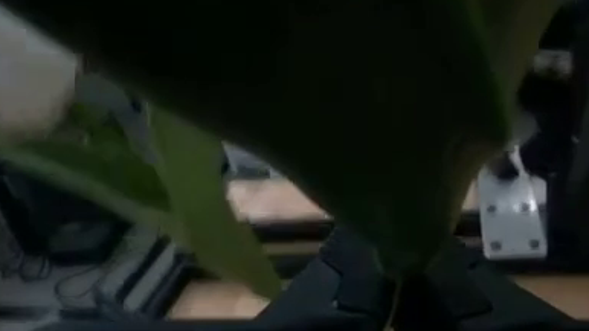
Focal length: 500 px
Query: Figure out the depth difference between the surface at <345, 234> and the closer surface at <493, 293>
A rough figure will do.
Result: 2 centimetres
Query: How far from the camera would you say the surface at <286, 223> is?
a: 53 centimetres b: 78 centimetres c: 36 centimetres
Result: a
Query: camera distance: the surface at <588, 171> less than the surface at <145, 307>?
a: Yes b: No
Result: a
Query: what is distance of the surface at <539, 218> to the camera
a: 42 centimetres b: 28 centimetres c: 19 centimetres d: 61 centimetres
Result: a
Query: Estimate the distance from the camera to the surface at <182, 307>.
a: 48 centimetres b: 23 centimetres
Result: a
